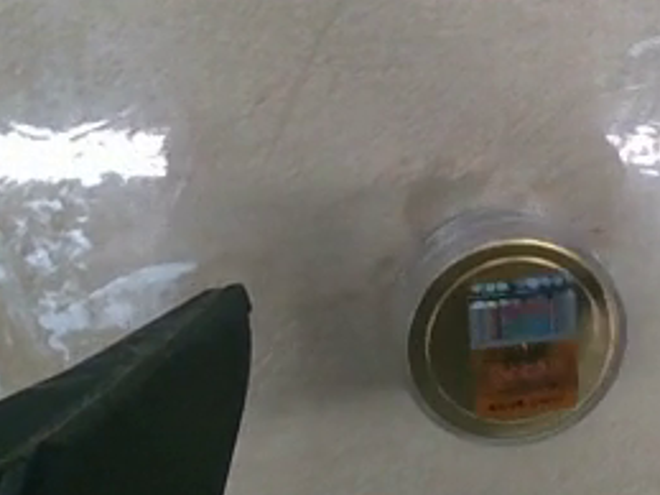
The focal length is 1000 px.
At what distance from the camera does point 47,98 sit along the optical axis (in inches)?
6.79

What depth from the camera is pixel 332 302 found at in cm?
18.2

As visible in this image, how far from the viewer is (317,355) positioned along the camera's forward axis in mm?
186

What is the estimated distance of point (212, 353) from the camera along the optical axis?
0.449ft

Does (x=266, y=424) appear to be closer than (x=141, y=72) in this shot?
No

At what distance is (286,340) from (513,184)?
0.161ft

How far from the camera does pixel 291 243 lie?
17.9 centimetres

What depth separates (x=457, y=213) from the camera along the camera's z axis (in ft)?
0.576

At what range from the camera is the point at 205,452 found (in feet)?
0.448

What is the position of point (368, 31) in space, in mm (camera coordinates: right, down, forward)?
(6, -36, 166)

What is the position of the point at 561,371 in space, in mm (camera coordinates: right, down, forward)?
(40, 21, 169)

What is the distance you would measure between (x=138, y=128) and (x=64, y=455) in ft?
0.283

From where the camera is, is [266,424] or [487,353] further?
[266,424]

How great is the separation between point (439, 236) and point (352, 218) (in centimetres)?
1.6

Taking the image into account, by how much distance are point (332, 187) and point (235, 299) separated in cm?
3.5

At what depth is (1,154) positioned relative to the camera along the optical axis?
0.176 metres

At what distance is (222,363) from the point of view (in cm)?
14.3

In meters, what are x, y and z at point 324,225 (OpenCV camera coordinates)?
(0.000, -0.004, 0.178)

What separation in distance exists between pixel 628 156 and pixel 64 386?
103mm

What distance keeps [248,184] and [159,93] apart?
0.83 inches
